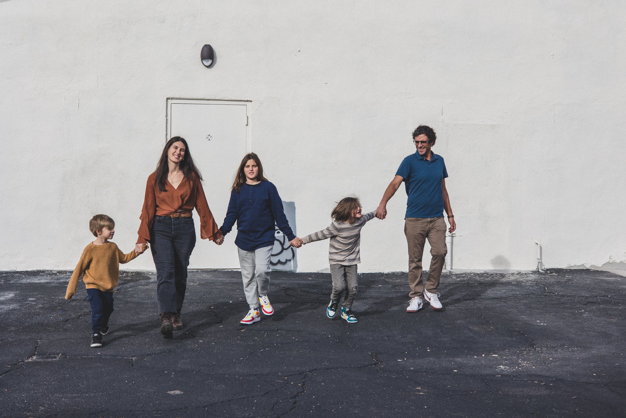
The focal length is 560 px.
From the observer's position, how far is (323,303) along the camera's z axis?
6246 mm

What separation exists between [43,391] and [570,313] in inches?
201

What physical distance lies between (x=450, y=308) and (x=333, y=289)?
59.3 inches

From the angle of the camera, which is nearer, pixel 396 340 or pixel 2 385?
pixel 2 385

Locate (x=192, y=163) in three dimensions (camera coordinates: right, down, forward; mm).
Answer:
(-1116, -417, 5156)

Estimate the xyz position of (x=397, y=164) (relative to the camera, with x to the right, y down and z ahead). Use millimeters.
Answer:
(1219, -645, 8062)

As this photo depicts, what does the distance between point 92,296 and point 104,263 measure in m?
0.29

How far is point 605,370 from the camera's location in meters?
4.22

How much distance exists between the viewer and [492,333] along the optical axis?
17.0 ft

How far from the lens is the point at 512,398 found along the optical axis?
3.62 metres

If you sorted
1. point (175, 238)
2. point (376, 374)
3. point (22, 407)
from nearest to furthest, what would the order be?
point (22, 407)
point (376, 374)
point (175, 238)

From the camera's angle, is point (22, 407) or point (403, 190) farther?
point (403, 190)

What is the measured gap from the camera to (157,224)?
192 inches

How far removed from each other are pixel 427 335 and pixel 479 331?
21.4 inches

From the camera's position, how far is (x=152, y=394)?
3.64 meters

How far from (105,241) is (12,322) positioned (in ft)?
4.73

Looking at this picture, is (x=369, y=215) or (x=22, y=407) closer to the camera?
(x=22, y=407)

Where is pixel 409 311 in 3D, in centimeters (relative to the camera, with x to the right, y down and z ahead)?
(101, 107, 584)

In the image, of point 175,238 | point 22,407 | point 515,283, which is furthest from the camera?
point 515,283

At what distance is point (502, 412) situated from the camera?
3.41 metres

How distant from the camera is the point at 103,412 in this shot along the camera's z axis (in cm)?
333

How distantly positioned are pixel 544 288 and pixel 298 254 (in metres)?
3.33

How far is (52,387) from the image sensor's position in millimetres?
3715
